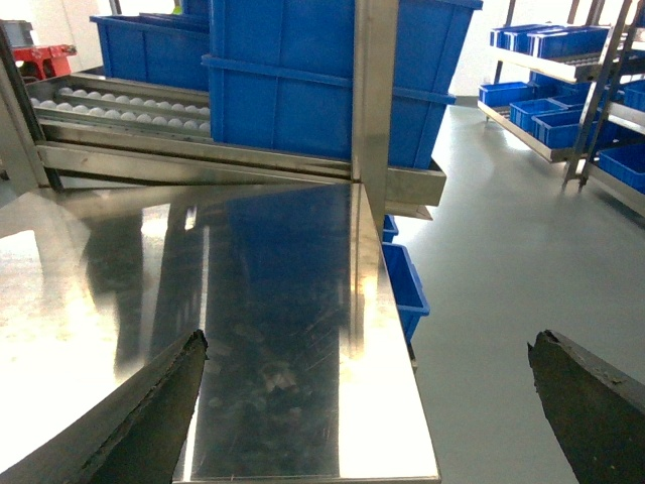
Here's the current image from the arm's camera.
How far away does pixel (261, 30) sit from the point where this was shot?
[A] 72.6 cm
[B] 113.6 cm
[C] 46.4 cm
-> [A] 72.6 cm
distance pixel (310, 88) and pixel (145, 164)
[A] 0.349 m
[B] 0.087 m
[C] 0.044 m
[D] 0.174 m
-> [A] 0.349 m
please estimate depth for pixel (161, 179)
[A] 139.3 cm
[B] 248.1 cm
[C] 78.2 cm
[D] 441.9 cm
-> [C] 78.2 cm
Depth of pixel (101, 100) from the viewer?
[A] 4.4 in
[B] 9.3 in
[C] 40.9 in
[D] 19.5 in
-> [C] 40.9 in
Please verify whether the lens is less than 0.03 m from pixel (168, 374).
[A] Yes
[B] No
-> [B] No
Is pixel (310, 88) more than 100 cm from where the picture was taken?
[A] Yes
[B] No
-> [B] No
